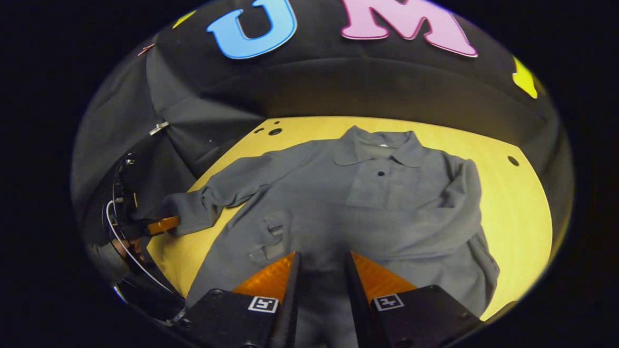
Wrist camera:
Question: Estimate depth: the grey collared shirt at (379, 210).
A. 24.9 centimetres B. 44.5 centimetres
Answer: A

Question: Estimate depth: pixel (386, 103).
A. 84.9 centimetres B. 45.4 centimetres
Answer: B

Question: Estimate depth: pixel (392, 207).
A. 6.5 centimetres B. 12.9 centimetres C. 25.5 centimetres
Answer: C

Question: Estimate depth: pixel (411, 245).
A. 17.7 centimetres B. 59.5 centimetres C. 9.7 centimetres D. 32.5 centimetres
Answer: A

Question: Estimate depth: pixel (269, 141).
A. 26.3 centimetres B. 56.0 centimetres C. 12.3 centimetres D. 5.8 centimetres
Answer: B

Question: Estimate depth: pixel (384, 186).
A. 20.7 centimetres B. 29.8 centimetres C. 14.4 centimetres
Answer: B

